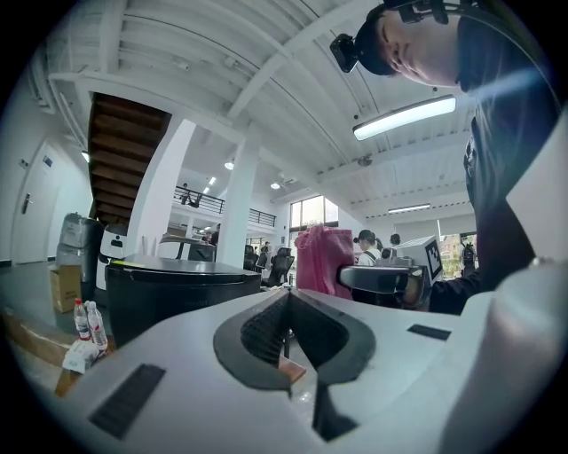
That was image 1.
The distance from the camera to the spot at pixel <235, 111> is 115 cm.
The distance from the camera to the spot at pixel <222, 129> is 131 cm.
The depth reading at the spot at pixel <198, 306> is 27 cm.
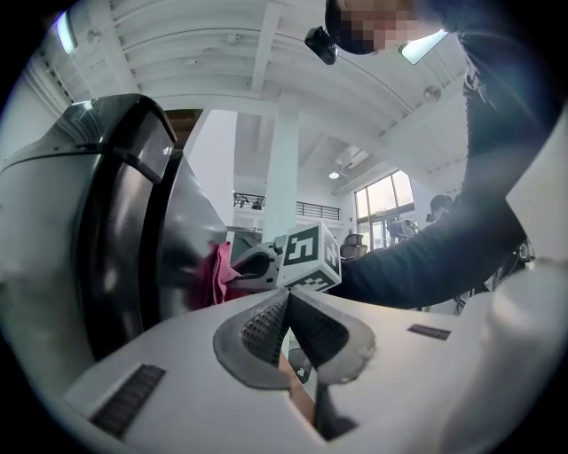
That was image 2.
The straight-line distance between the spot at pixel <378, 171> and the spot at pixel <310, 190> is 357 cm.
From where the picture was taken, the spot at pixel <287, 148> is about 102 cm away.
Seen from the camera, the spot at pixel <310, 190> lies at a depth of 728 cm.
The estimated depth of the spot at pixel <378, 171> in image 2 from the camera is 491 cm.
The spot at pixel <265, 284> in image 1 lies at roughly 237 cm from the camera.
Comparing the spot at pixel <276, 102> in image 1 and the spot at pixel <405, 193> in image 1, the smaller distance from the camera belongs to the spot at pixel <276, 102> in image 1.
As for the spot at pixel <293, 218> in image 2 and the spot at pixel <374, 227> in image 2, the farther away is the spot at pixel <374, 227> in image 2.
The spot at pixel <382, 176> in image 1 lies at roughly 235 cm from the camera.
